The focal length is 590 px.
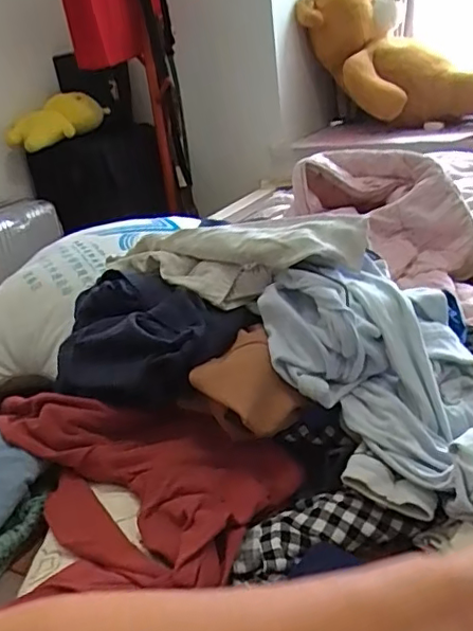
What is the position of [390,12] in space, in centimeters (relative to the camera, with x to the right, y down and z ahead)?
(44.6, -87.5, 168.0)

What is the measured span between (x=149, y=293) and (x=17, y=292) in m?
0.26

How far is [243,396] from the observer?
1.944ft

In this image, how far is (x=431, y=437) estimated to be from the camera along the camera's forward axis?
1.819 ft

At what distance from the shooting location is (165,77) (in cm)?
158.8

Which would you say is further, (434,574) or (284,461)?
(284,461)

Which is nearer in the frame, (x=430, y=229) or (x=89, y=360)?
(x=89, y=360)

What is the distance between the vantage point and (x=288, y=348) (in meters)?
0.61

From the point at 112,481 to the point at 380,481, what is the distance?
0.27 meters

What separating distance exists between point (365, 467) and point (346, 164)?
662mm

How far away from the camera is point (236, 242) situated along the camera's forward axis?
69.0cm

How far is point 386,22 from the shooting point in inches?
66.56

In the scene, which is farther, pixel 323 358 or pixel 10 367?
pixel 10 367

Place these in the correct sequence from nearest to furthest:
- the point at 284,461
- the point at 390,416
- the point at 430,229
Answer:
the point at 390,416 → the point at 284,461 → the point at 430,229

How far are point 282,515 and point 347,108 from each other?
1745 millimetres

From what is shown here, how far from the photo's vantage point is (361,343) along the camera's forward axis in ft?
1.90

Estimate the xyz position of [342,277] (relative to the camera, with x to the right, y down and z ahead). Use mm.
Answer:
(114, -41, 639)

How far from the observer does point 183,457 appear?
1.995 ft

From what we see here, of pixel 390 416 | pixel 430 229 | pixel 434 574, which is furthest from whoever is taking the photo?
pixel 430 229

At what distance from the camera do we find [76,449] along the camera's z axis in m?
0.63

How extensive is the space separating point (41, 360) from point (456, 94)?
143.4cm

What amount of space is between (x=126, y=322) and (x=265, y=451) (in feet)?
0.68

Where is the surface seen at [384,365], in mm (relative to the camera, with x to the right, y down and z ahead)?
(152, 51, 608)
